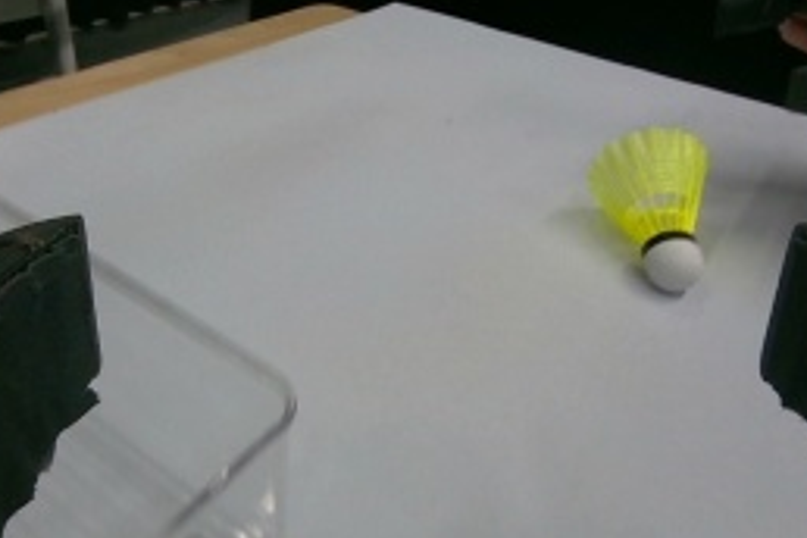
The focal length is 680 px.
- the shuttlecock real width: 49 mm
